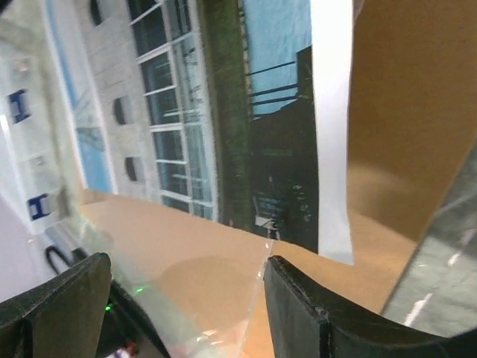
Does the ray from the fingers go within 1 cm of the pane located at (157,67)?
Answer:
No
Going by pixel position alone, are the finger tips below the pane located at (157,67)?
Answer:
Yes.
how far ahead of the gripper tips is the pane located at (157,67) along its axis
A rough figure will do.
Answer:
Around 11 cm to go.
